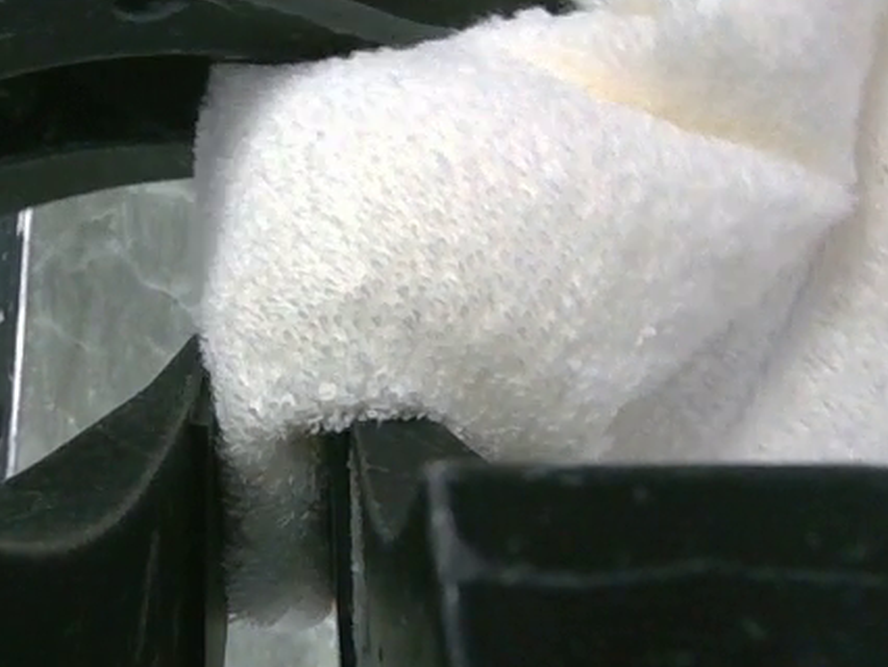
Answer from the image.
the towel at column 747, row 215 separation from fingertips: 7.3 centimeters
